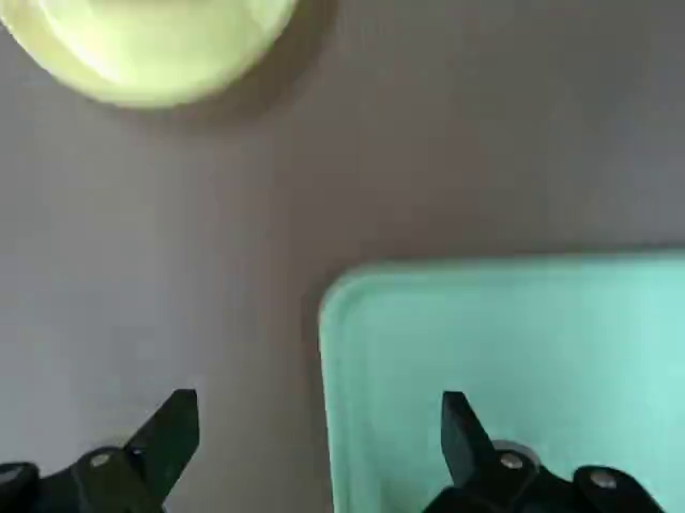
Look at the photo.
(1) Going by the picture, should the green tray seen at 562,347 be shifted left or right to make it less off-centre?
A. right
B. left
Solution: B
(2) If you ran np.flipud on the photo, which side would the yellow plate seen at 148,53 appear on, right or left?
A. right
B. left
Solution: B
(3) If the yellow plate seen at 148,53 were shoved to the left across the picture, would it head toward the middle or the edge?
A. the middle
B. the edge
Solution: B
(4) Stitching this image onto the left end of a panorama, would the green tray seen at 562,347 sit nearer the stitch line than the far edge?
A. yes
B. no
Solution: A
